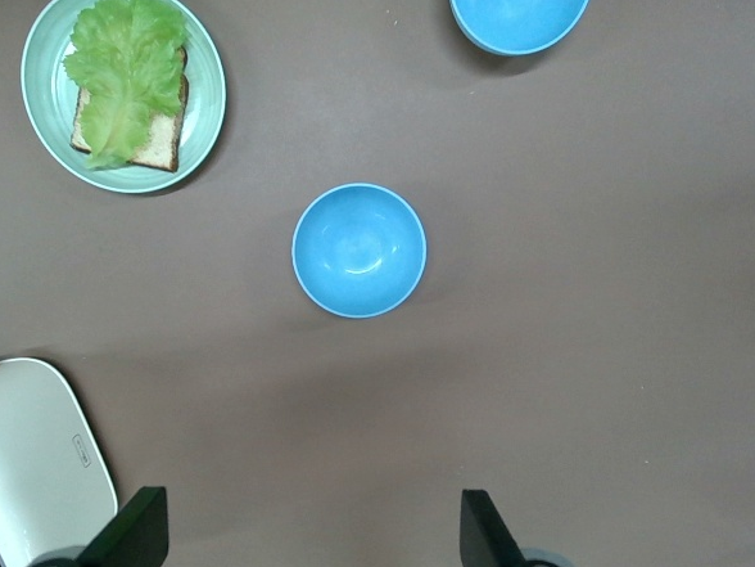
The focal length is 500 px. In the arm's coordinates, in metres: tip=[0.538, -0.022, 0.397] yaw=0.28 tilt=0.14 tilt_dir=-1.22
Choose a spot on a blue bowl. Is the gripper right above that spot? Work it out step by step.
Blue bowl: at (360, 242)
Going straight down, the gripper lands at: (334, 287)
Gap right in the image ≈ 0.028 m
Gap up in the image ≈ 0.047 m
Image right, in the arm's axes = (cos(yaw), sin(yaw)) = (cos(0.28), sin(0.28)) = (0.961, 0.276)
Image up, in the arm's axes = (-sin(yaw), cos(yaw)) = (-0.276, 0.961)
Move = gap right * image right + gap up * image up = 0.028 * (0.961, 0.276) + 0.047 * (-0.276, 0.961) = (0.014, 0.053) m
Target = tip + move = (0.538, -0.022) + (0.014, 0.053) = (0.552, 0.031) m
Length of the move = sqrt(0.014^2 + 0.053^2) = 0.055 m
Lined up (within 0.02 m)? 0.055 >= 0.02, so no
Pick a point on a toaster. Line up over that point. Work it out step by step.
Toaster: at (23, 485)
Going straight down, the gripper lands at: (334, 287)
Gap right in the image ≈ -0.295 m
Gap up in the image ≈ -0.162 m
Image right, in the arm's axes = (cos(yaw), sin(yaw)) = (cos(0.28), sin(0.28)) = (0.961, 0.276)
Image up, in the arm's axes = (-sin(yaw), cos(yaw)) = (-0.276, 0.961)
Move = gap right * image right + gap up * image up = -0.295 * (0.961, 0.276) + (-0.162) * (-0.276, 0.961) = (-0.239, -0.237) m
Target = tip + move = (0.538, -0.022) + (-0.239, -0.237) = (0.299, -0.259) m
Length of the move = sqrt((-0.239)^2 + (-0.237)^2) = 0.337 m
Lined up to begin with (within 0.02 m)? 0.337 >= 0.02, so no
